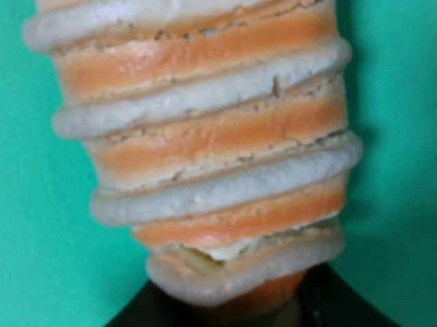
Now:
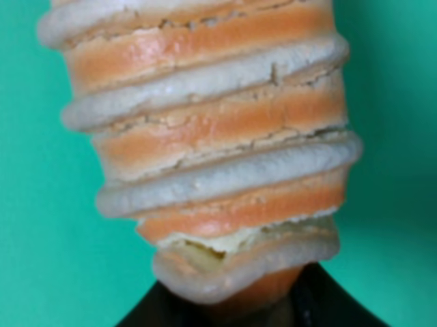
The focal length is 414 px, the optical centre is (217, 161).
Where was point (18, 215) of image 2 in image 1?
out of view
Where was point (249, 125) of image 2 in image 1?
moved
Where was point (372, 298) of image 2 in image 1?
out of view
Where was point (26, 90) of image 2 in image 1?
out of view
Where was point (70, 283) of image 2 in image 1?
out of view
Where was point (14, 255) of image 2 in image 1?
out of view
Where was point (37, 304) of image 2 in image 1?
out of view
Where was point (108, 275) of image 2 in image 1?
out of view
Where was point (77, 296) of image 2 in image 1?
out of view
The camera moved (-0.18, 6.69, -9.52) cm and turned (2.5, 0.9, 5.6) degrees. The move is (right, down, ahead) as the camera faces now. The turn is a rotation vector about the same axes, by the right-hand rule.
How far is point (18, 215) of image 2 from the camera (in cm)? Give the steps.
Match in image 1: out of view, so can't triangulate
Depth ~ 24.8 cm
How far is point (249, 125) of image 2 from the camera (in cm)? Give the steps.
Match in image 1: it moved, so can't triangulate
Depth ~ 7.8 cm
